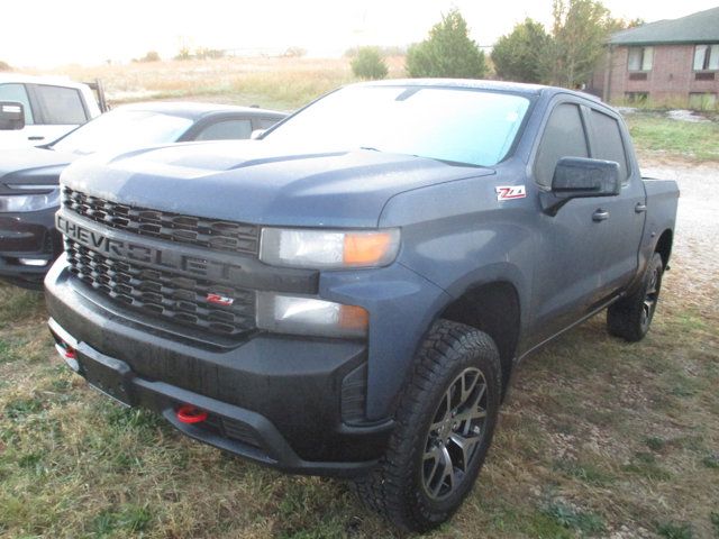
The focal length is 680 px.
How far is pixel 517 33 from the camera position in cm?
3050

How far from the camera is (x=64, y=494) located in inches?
104

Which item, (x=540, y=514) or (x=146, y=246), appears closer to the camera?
(x=146, y=246)

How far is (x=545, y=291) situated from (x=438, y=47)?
2567 cm

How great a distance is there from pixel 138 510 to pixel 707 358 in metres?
3.93

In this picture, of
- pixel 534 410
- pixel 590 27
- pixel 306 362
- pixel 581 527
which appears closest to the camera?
pixel 306 362

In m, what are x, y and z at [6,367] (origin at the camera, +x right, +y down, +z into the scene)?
(-2.00, 0.56, 3.87)

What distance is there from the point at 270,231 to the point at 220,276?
0.22 meters

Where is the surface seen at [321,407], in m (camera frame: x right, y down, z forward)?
(-0.12, 0.43, 2.11)

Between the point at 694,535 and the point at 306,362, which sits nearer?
the point at 306,362

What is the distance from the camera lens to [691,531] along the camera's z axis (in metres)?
2.80

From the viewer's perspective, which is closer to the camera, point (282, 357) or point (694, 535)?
point (282, 357)

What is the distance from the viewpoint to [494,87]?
3662mm

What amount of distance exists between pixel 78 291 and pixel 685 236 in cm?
862

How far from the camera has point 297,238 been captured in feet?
6.97

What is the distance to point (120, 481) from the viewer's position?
2801 millimetres

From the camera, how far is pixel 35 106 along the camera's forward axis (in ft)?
26.6

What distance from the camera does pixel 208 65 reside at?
165 feet

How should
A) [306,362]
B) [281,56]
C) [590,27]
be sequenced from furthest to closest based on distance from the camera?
[281,56] → [590,27] → [306,362]

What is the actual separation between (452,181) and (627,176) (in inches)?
87.0

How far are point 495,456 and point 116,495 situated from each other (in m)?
1.69

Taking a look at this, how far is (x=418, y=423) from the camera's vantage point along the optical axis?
2.31 metres

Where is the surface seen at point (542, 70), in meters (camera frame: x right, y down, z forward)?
(7.59, -8.29, 28.36)
